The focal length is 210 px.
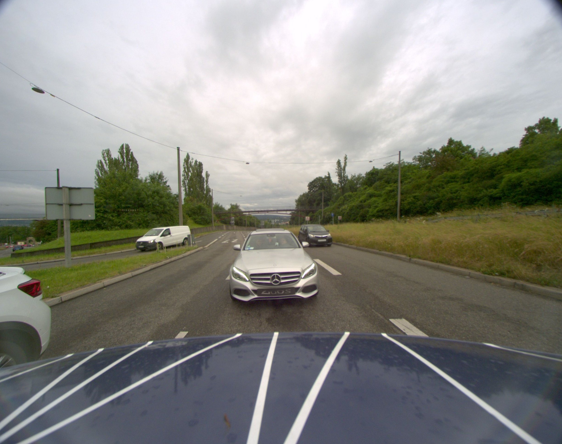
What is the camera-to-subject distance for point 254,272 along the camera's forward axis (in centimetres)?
394

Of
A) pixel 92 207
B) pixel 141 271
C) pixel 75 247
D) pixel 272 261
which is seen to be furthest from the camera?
pixel 75 247

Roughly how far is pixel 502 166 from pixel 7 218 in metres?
95.2

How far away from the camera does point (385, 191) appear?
4169 centimetres

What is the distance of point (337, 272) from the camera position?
707cm

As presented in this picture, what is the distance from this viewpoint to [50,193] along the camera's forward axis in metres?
9.39

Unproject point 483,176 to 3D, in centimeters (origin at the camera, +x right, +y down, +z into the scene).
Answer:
(2398, -535, 2556)

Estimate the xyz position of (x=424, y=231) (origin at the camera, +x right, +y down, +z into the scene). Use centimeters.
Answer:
(672, 44, 997)

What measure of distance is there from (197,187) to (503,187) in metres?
72.5

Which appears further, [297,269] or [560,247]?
[560,247]

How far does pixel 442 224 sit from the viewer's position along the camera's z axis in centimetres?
1033

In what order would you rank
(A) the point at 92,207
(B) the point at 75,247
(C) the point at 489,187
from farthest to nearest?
(C) the point at 489,187 > (B) the point at 75,247 > (A) the point at 92,207

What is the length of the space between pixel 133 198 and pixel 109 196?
2535 mm

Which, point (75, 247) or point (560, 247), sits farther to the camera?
point (75, 247)

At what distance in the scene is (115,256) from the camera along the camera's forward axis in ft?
50.5

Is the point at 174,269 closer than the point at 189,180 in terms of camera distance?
Yes

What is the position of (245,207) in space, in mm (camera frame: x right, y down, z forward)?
(-12804, -5085, 74892)

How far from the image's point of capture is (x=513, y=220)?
7357mm

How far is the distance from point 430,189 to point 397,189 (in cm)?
977

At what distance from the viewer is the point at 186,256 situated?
11.6 m

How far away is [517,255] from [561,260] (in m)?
1.17

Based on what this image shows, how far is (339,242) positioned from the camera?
15814 mm

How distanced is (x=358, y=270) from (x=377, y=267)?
885 millimetres
